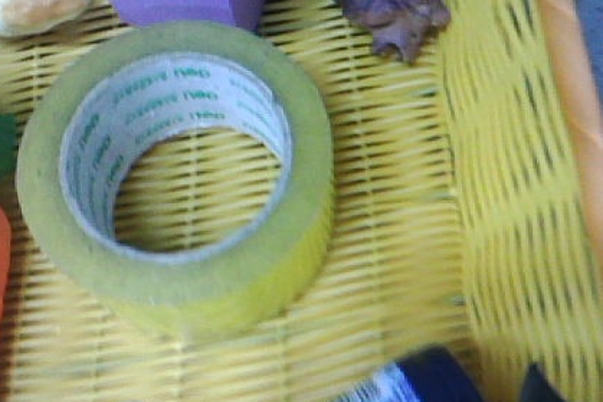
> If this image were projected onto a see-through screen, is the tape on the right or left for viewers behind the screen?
right
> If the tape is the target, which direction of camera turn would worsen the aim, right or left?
right
